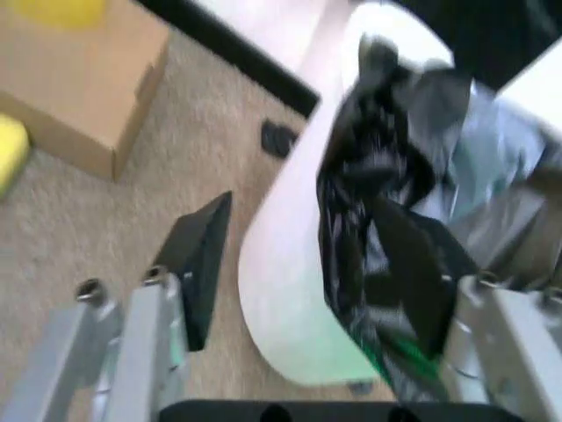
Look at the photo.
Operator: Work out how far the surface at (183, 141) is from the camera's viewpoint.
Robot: 42.1 cm
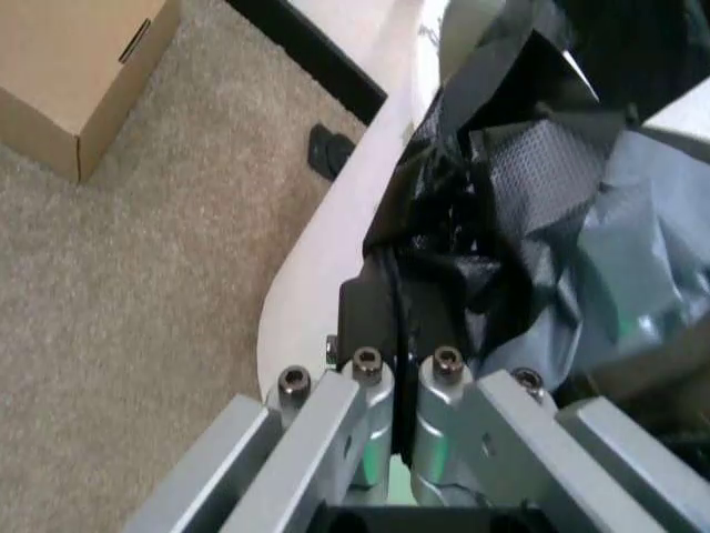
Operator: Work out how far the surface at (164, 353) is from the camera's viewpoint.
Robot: 29.8 cm
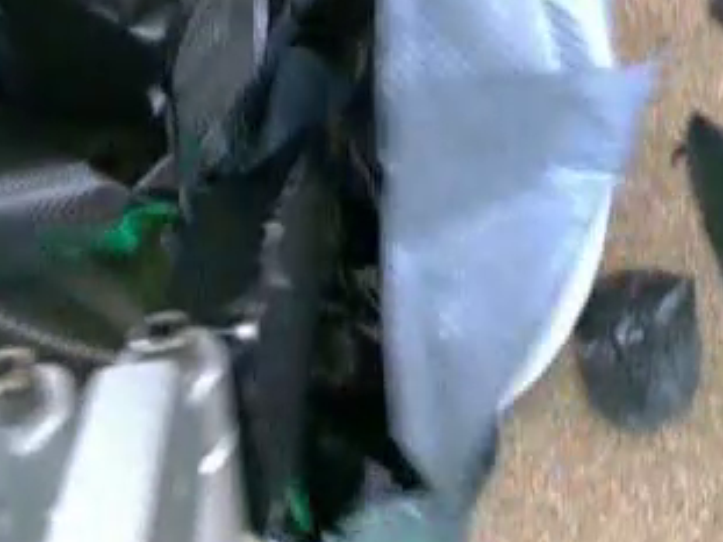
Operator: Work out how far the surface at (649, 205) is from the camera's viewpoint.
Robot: 38.5 cm
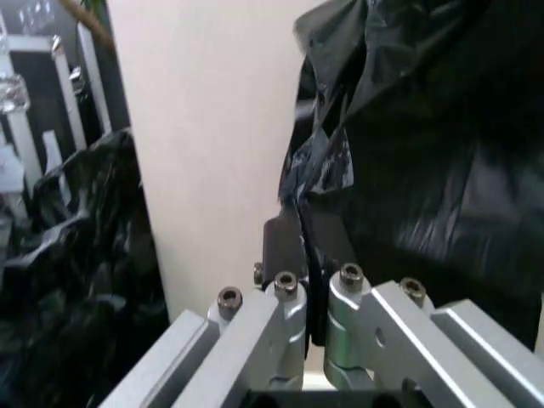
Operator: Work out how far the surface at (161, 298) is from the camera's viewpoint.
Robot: 74.8 cm
